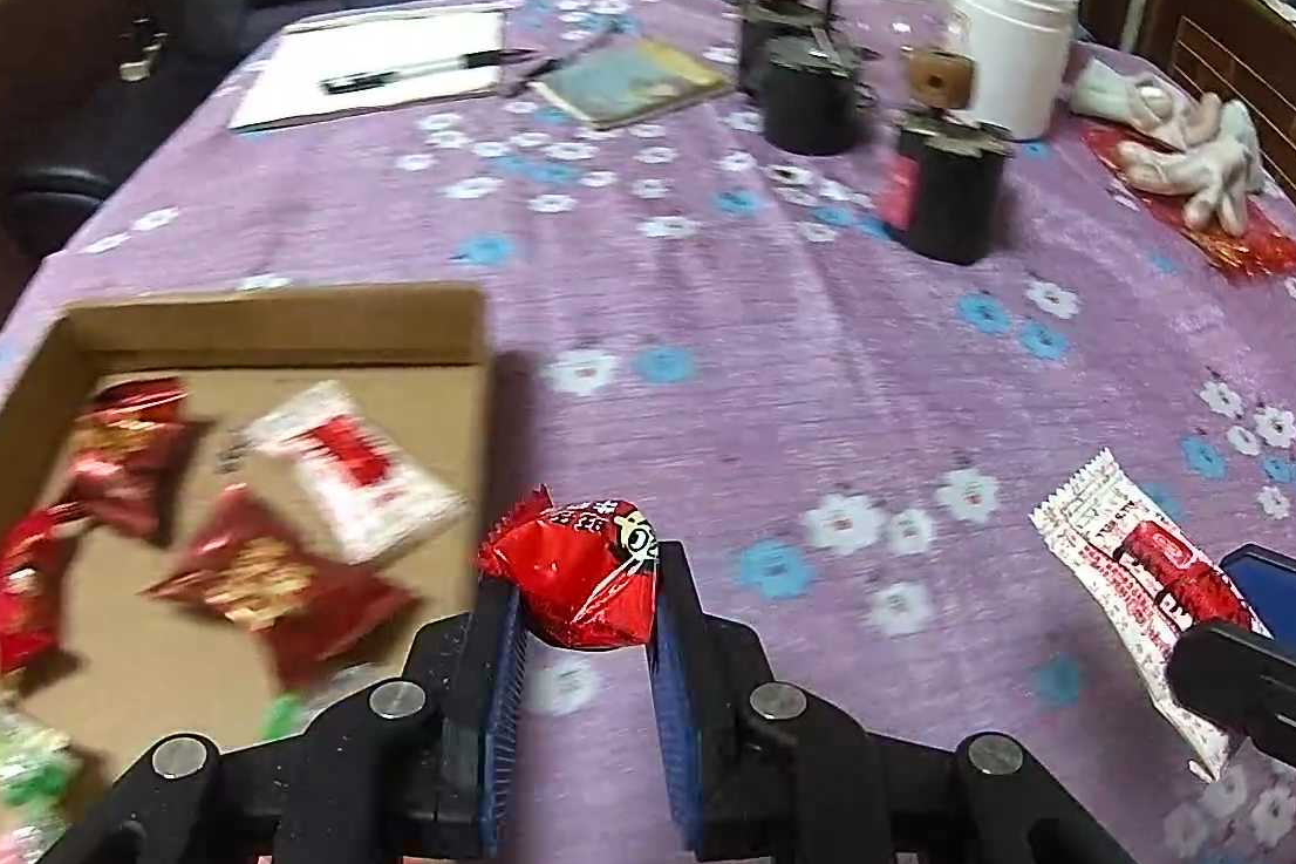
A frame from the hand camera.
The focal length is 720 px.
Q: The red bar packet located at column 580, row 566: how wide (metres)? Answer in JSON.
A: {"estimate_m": 0.028}
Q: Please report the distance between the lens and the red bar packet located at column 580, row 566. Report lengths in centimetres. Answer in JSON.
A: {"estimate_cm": 11.1}
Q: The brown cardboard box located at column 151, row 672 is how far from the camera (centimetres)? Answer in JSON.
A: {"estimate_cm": 18.7}
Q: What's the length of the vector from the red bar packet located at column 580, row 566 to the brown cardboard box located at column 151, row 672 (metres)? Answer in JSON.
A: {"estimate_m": 0.171}
